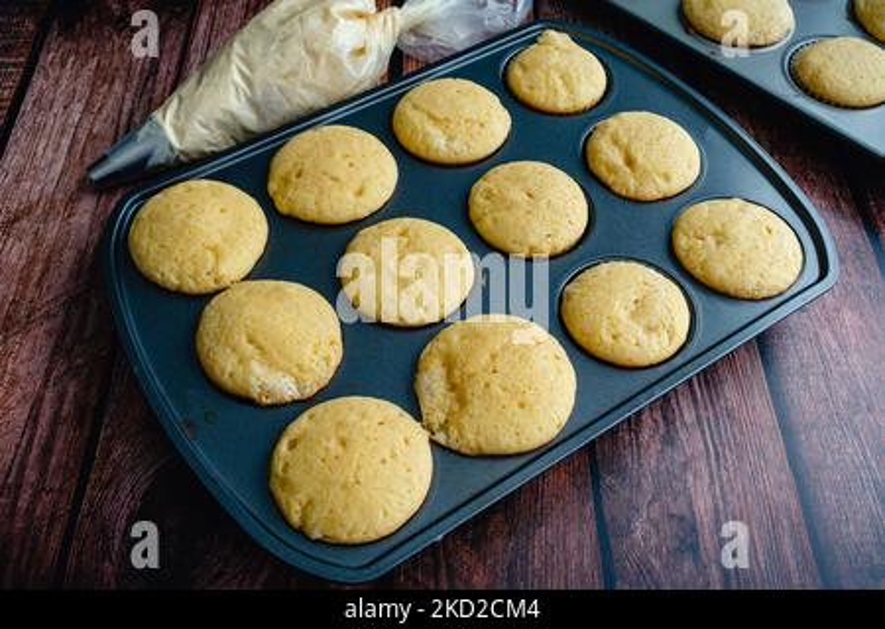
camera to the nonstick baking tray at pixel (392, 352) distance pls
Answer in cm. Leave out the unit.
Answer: 61
